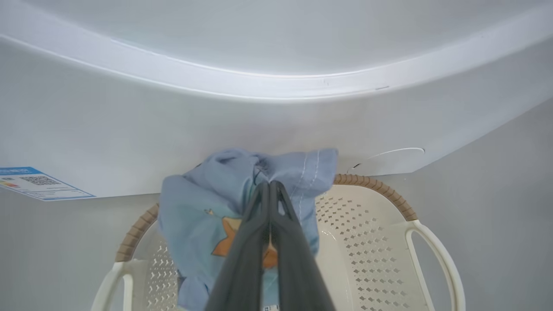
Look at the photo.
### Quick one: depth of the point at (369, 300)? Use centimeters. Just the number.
24.8

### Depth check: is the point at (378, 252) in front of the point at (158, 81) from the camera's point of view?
no

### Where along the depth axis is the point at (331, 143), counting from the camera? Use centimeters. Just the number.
20.0

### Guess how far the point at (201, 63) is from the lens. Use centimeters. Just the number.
11.2

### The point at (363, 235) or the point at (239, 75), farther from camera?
point at (363, 235)

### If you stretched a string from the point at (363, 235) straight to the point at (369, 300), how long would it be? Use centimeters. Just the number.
7.7

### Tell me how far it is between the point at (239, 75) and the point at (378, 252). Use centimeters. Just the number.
24.2

